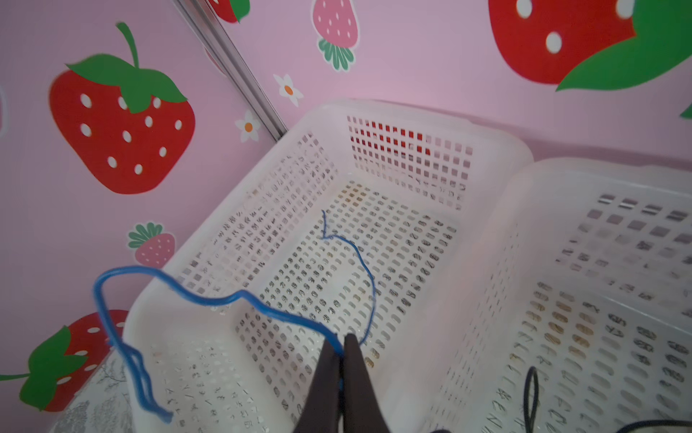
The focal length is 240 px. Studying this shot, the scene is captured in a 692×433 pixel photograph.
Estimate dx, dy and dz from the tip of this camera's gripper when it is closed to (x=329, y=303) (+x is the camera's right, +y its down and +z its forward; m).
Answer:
(-0.014, 0.052, 0.191)

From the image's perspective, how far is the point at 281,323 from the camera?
29.6cm

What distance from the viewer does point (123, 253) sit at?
0.41 meters

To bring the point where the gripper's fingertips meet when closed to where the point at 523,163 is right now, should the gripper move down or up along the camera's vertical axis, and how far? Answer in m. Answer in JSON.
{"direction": "up", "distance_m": 0.083}

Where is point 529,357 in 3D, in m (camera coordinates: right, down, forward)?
(0.154, 0.112, 0.197)

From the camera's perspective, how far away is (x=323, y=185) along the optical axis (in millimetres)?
366

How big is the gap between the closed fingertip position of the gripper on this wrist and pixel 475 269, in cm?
10.3

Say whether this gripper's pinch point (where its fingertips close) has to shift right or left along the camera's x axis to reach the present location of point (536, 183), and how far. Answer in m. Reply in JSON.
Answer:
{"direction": "right", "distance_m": 0.137}

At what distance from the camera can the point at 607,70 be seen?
18.5cm

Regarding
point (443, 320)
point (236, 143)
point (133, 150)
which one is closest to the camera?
point (443, 320)

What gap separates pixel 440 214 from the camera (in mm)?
292

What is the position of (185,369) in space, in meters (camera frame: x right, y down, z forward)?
(-0.156, 0.149, 0.242)

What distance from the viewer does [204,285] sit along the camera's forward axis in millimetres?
294

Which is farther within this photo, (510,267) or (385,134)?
(385,134)

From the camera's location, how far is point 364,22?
0.27 meters

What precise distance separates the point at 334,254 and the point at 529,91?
260 mm

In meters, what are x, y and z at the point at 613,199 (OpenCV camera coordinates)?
(0.179, -0.007, 0.159)

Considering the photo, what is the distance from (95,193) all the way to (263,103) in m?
0.31

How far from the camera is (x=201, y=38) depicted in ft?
1.32

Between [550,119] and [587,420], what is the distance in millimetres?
230

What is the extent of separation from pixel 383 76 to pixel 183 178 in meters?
0.39

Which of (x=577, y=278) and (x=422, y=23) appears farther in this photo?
(x=422, y=23)

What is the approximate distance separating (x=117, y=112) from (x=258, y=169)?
0.805ft

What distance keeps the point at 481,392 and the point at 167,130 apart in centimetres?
52.9

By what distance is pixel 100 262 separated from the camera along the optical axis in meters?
0.39

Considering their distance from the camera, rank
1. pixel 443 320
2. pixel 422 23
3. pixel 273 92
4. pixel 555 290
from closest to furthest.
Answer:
pixel 443 320
pixel 555 290
pixel 422 23
pixel 273 92
